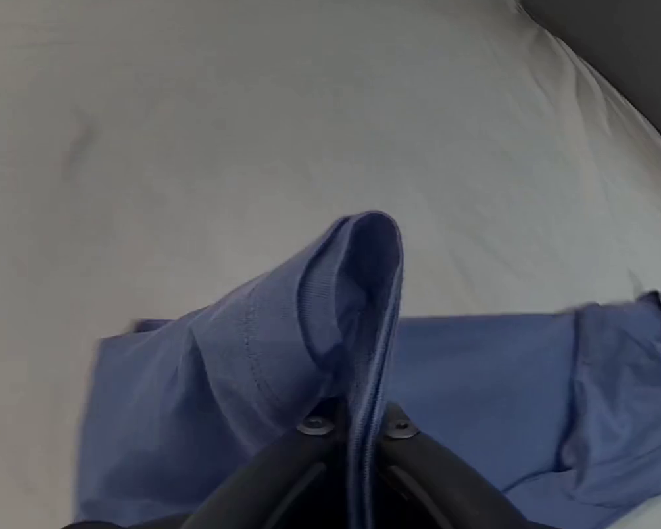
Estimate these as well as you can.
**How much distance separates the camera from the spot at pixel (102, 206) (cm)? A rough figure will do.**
Its depth is about 24 centimeters.

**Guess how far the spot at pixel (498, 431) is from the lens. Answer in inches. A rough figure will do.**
It's 8 inches away.

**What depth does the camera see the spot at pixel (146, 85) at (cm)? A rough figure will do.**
Roughly 33 centimeters.

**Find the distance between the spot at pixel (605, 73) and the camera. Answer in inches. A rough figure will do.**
The depth is 29 inches.

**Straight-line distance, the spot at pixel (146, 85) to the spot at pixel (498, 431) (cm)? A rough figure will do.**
I'd say 43 centimeters.

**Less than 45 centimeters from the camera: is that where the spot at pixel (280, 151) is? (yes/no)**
Yes.

